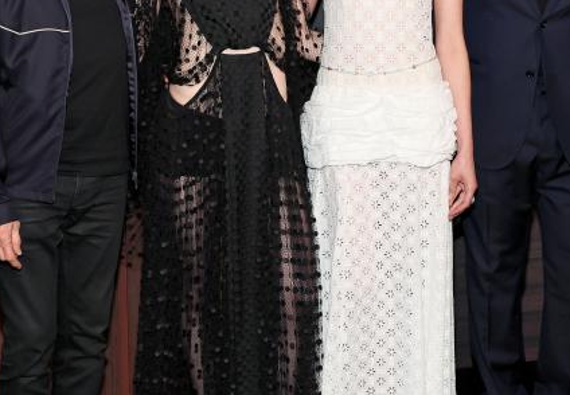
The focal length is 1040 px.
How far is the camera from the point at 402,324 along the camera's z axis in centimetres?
304

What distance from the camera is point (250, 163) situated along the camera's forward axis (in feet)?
9.37

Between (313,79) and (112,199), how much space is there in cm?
68

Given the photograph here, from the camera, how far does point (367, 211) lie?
2.95 metres

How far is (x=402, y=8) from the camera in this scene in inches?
113

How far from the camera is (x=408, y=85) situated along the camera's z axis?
288 centimetres

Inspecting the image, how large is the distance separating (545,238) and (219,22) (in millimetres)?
1290

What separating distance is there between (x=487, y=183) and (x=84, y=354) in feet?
4.34

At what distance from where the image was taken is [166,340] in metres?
2.96

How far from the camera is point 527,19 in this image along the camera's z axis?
3.09 metres

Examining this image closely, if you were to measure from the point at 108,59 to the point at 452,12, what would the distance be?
1009mm

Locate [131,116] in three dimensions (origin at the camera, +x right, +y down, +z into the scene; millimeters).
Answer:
(-427, -226, 2849)

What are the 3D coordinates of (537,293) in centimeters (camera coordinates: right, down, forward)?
(100, 38, 420)

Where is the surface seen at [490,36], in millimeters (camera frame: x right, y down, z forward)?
(617, -485, 3128)

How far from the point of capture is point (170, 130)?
285 centimetres

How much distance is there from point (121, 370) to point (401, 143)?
4.95ft

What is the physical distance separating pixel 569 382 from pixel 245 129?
138 cm

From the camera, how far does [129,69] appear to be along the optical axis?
2.81 m
